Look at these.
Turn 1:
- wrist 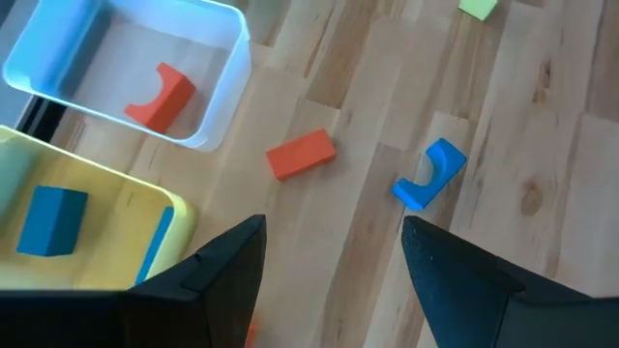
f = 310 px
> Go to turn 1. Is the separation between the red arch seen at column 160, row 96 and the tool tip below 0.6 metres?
yes
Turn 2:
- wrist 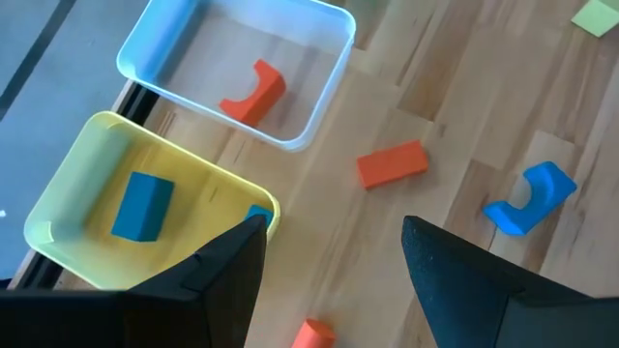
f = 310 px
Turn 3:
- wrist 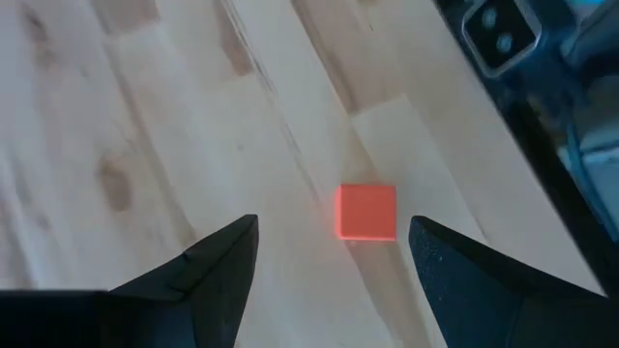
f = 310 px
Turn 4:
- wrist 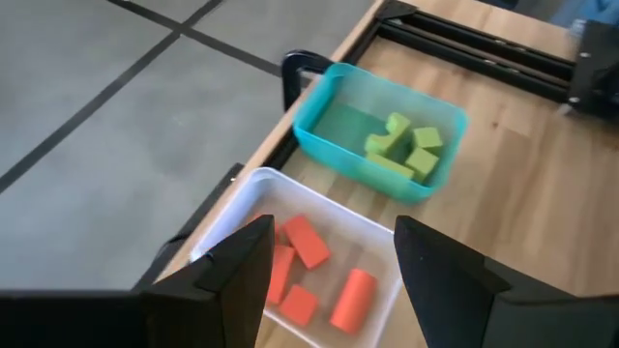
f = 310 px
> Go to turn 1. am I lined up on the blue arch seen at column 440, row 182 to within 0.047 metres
no
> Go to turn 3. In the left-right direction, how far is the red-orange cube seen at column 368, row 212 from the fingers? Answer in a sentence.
To line the gripper up with the red-orange cube seen at column 368, row 212, it needs to move 0.020 metres right.
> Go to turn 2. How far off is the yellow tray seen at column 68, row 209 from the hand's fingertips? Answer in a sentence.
The Euclidean distance from the gripper fingertips to the yellow tray seen at column 68, row 209 is 0.292 metres.
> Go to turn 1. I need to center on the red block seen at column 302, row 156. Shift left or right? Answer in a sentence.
Relative to the gripper, the red block seen at column 302, row 156 is on the left.
